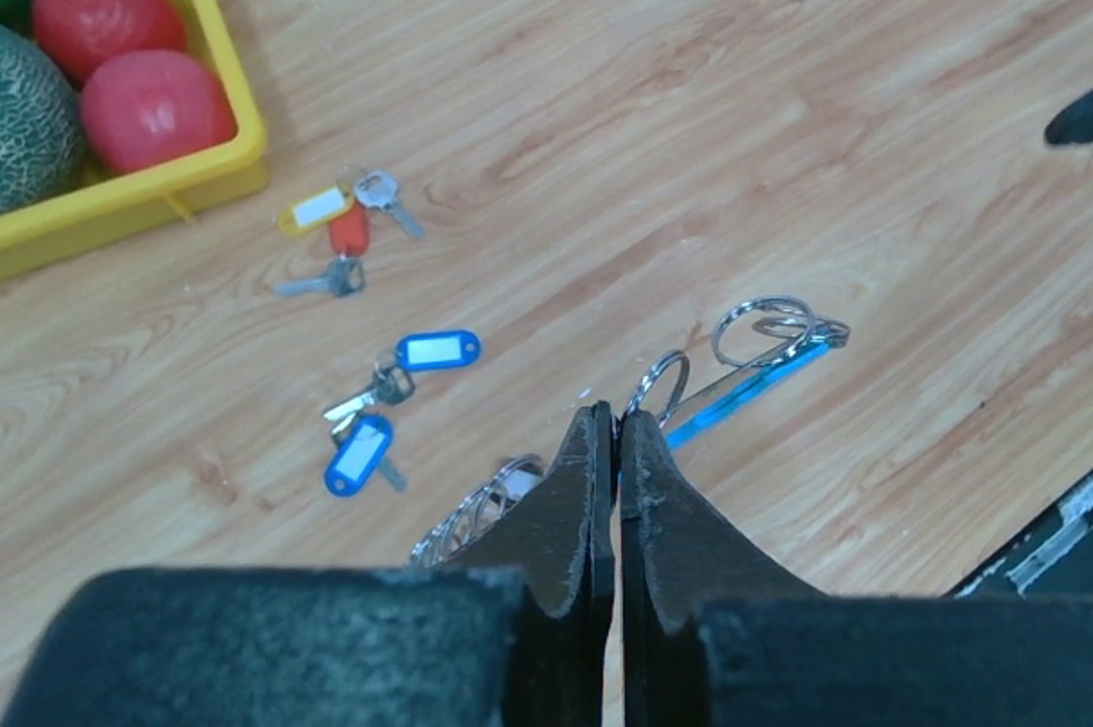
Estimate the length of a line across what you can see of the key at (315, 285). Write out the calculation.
Real size ≈ 4.8 cm
Edge pixels: (283, 296), (362, 270)
Size in the image = √((362 - 283)² + (296 - 270)²) = 83 px
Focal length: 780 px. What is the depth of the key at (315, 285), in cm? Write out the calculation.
Distance = focal length × real size / size in the image = 780 × 4.8 / 83 = 45.1 cm
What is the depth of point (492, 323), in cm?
46.6
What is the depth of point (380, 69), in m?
0.512
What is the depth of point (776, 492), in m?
0.450
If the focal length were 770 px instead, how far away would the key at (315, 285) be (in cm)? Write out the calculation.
Distance = focal length × real size / size in the image = 770 × 4.8 / 83 = 44.5 cm
